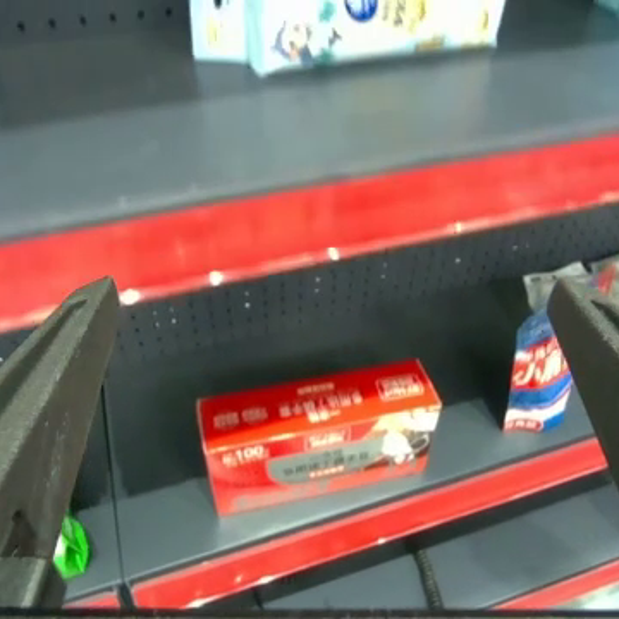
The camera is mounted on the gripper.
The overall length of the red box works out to 23.8 cm.
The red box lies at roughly 54.8 cm from the camera.
